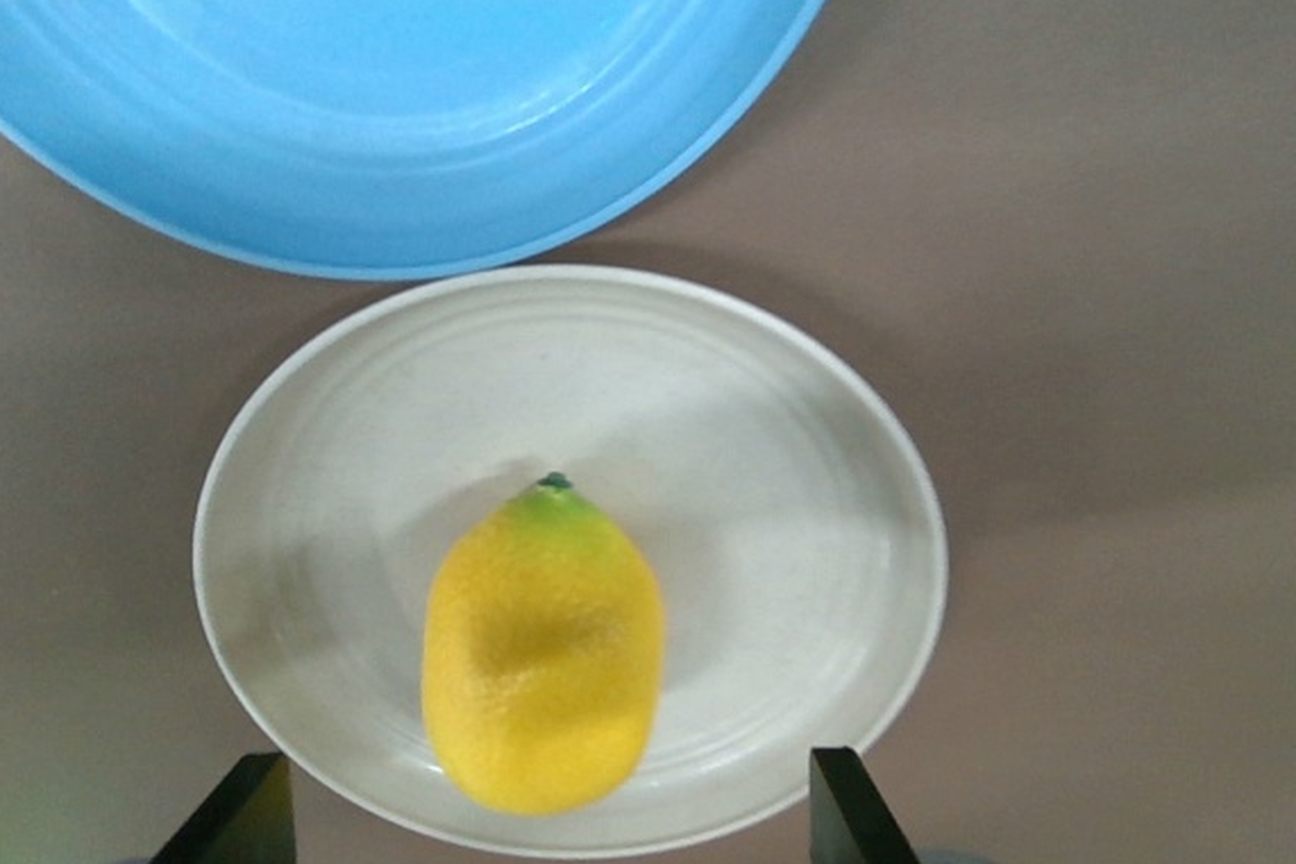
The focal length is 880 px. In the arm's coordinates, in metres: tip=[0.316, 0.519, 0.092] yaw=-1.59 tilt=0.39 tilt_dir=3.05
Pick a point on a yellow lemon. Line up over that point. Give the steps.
Yellow lemon: pixel (543, 656)
Spot straight below the gripper: (566, 619)
Error right in the picture: about -0.006 m
Error up in the picture: about -0.006 m
Picture right, in the arm's axes = (cos(yaw), sin(yaw)) = (cos(-1.59), sin(-1.59)) = (-0.019, -1.000)
Picture up, in the arm's axes = (-sin(yaw), cos(yaw)) = (1.000, -0.019)
Move = error right * picture right + error up * picture up = -0.006 * (-0.019, -1.000) + (-0.006) * (1.000, -0.019) = (-0.006, 0.006) m
Target = tip + move = (0.316, 0.519) + (-0.006, 0.006) = (0.310, 0.525) m
Distance to move = sqrt((-0.006)^2 + 0.006^2) = 0.008 m
Lined up already (within 0.02 m)? 0.008 < 0.02, so yes
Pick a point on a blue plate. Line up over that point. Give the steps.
Blue plate: pixel (380, 55)
Spot straight below the gripper: (566, 619)
Error right in the picture: about -0.037 m
Error up in the picture: about 0.114 m
Picture right, in the arm's axes = (cos(yaw), sin(yaw)) = (cos(-1.59), sin(-1.59)) = (-0.019, -1.000)
Picture up, in the arm's axes = (-sin(yaw), cos(yaw)) = (1.000, -0.019)
Move = error right * picture right + error up * picture up = -0.037 * (-0.019, -1.000) + 0.114 * (1.000, -0.019) = (0.115, 0.035) m
Target = tip + move = (0.316, 0.519) + (0.115, 0.035) = (0.431, 0.554) m
Distance to move = sqrt(0.115^2 + 0.035^2) = 0.120 m
Lined up already (within 0.02 m)? 0.120 >= 0.02, so no
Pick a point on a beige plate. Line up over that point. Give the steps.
Beige plate: pixel (834, 463)
Spot straight below the gripper: (566, 619)
Error right in the picture: about 0.066 m
Error up in the picture: about 0.020 m
Picture right, in the arm's axes = (cos(yaw), sin(yaw)) = (cos(-1.59), sin(-1.59)) = (-0.019, -1.000)
Picture up, in the arm's axes = (-sin(yaw), cos(yaw)) = (1.000, -0.019)
Move = error right * picture right + error up * picture up = 0.066 * (-0.019, -1.000) + 0.020 * (1.000, -0.019) = (0.019, -0.066) m
Target = tip + move = (0.316, 0.519) + (0.019, -0.066) = (0.335, 0.453) m
Distance to move = sqrt(0.019^2 + (-0.066)^2) = 0.069 m
Lined up already (within 0.02 m)? 0.069 >= 0.02, so no
